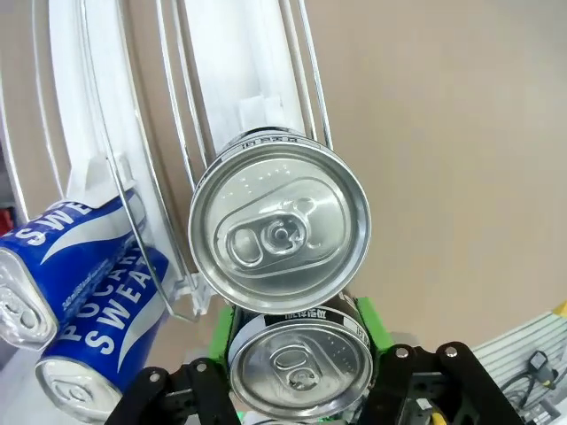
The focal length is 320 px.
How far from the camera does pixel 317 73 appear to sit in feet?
0.690

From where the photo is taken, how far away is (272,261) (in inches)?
3.95

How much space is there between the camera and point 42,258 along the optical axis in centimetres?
10.4

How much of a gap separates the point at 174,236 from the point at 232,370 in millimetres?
151

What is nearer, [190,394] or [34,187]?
[190,394]

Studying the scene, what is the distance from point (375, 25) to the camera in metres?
0.201

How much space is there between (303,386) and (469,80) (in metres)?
0.258

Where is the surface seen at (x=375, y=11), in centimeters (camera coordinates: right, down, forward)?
(6.4, -16.3, 19.7)

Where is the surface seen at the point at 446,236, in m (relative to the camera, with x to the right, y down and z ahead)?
(0.140, 0.007, 0.264)

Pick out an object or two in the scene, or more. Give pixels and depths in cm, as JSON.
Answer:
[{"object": "black aluminium can", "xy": [301, 367], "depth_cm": 11.0}]

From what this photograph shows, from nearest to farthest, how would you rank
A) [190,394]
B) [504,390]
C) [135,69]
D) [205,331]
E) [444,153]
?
[190,394] → [135,69] → [444,153] → [205,331] → [504,390]

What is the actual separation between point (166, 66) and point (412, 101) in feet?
0.607

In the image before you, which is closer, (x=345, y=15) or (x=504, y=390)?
(x=345, y=15)

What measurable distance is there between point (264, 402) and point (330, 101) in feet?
0.641

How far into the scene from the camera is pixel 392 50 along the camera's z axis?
0.209 metres

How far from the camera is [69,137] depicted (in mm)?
199

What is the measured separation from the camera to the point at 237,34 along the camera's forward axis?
0.627 feet

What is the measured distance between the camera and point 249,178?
9.7cm
